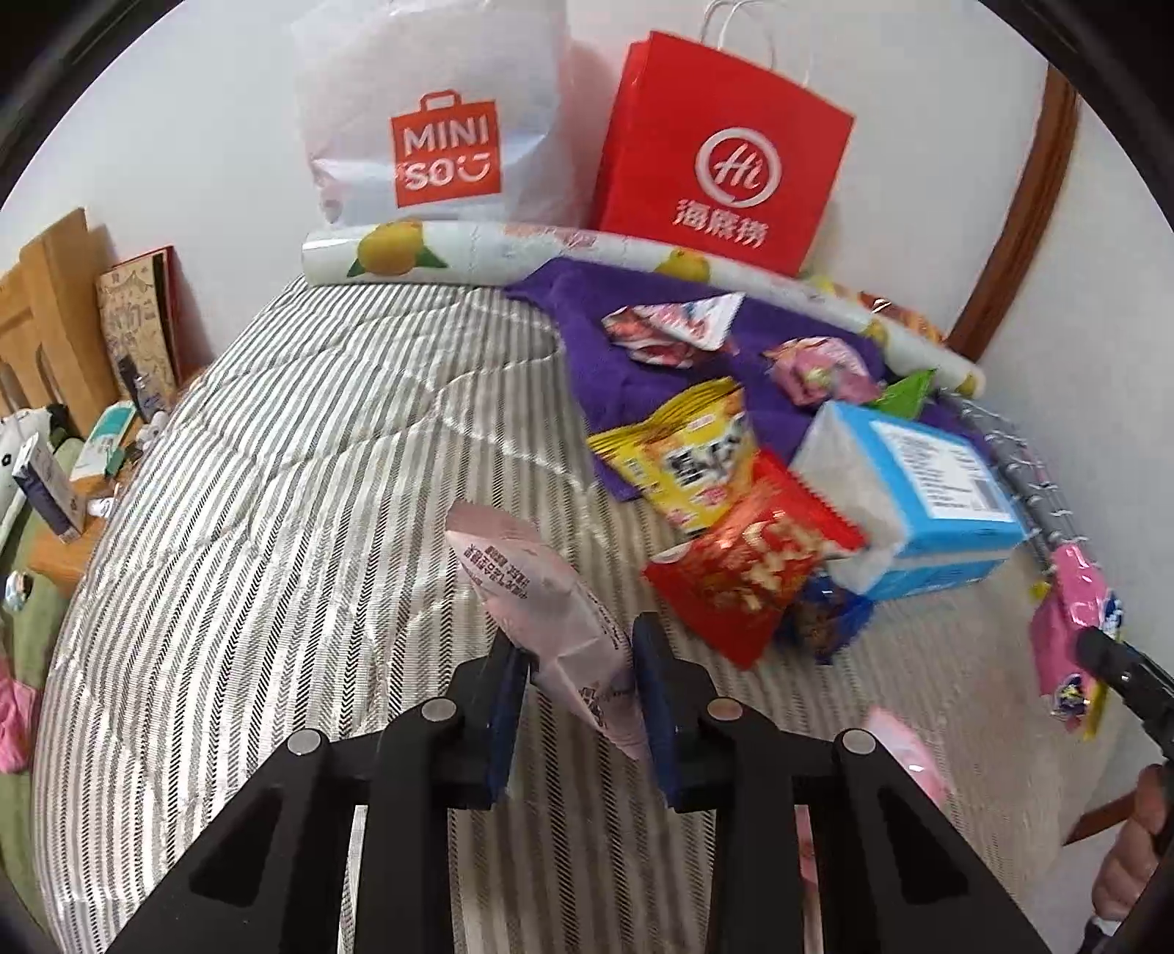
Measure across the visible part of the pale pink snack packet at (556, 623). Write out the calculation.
Physical span ≈ 2.0 cm
Opposite edges: (525, 650), (593, 594)
Span in pixels = √((593 - 525)² + (650 - 594)²) = 88 px
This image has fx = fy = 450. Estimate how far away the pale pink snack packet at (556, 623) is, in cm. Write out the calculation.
Distance = focal length × physical span / span in pixels = 450 × 2.0 / 88 = 10.2 cm
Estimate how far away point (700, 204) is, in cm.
34.7
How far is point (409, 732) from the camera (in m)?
0.07
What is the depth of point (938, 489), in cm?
16.9
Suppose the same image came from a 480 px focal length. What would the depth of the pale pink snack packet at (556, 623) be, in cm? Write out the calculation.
Distance = focal length × physical span / span in pixels = 480 × 2.0 / 88 = 10.9 cm
